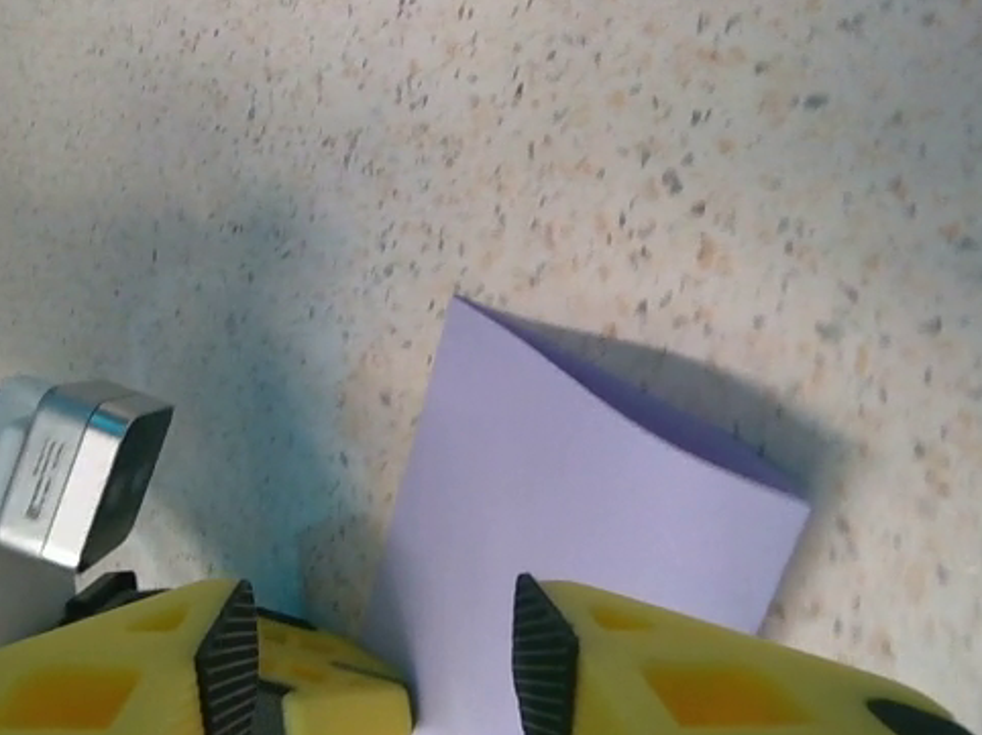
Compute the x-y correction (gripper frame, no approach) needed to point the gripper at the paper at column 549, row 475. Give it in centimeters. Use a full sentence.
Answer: The gripper should go 3.7 centimeters to the right and 3.5 centimeters down.
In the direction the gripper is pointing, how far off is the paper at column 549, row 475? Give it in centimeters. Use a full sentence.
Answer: The paper at column 549, row 475 lies ahead of the gripper tips, along the gripper axis, by 7.4 centimeters.
